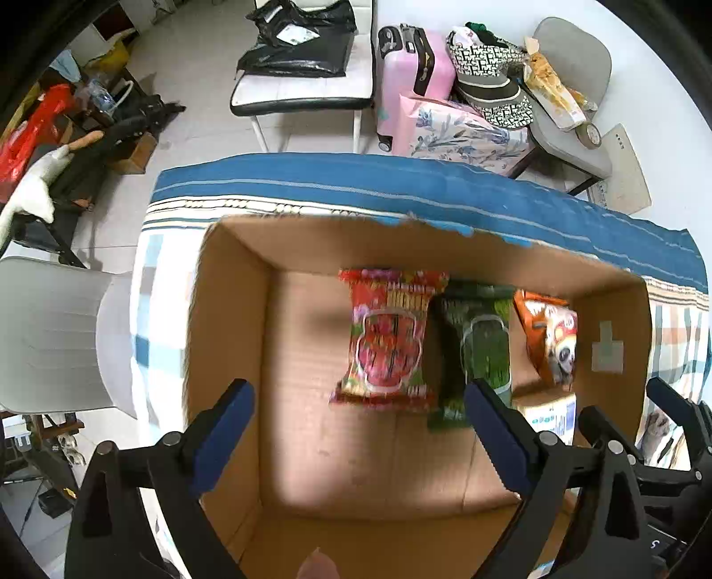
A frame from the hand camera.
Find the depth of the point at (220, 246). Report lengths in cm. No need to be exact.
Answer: Approximately 14 centimeters.
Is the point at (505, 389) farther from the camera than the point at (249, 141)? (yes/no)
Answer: no
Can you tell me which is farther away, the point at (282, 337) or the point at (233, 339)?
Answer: the point at (282, 337)
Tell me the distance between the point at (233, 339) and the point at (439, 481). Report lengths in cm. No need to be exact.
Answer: Around 23 centimeters, point to point.
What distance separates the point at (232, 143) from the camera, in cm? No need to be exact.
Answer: Estimated at 104 centimeters.
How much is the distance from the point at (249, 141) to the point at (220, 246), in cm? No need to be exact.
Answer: About 123 centimeters.
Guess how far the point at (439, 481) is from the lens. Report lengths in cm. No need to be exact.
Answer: Estimated at 22 centimeters.
